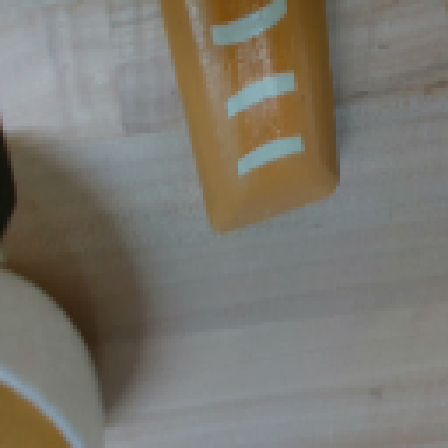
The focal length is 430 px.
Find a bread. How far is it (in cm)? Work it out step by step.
Location: (260, 106)
Edge pixels: (188, 116), (331, 100)
Size in the image = √((331 − 188)² + (116 − 100)²) = 144 px
Actual size ≈ 4.4 cm
Depth = focal length × actual size ÷ size in the image = 430 × 4.4 ÷ 144 = 13.1 cm
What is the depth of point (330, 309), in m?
0.18
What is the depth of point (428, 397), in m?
0.20
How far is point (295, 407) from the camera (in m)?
0.21
